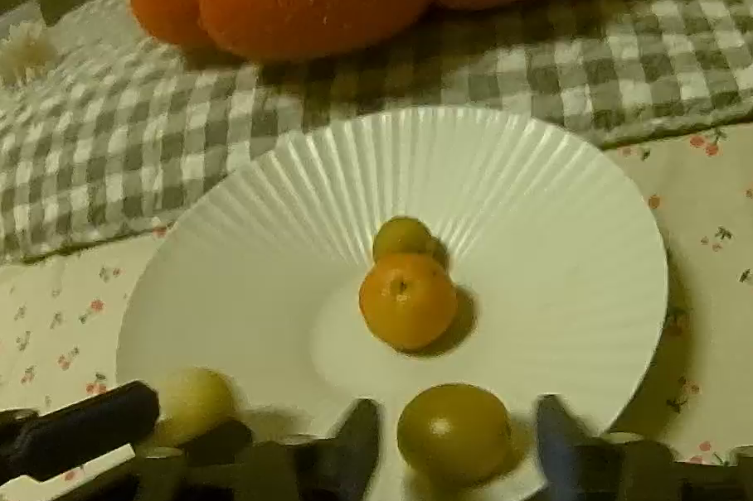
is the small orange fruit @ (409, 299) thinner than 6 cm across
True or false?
true
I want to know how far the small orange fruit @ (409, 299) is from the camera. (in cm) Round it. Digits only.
23
